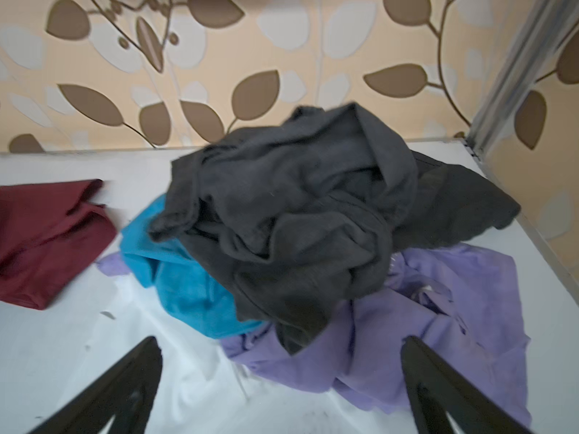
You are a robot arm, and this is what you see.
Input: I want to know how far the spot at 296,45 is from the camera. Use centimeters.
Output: 39.7 cm from the camera.
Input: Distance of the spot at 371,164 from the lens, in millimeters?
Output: Estimated at 214 mm.
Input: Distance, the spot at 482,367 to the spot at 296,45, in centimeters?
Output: Best guess: 44.9 cm.
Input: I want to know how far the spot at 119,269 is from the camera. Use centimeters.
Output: It's 29.1 cm away.
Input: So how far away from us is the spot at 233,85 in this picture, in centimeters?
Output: Approximately 44.6 cm.
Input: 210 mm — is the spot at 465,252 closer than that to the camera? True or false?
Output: False
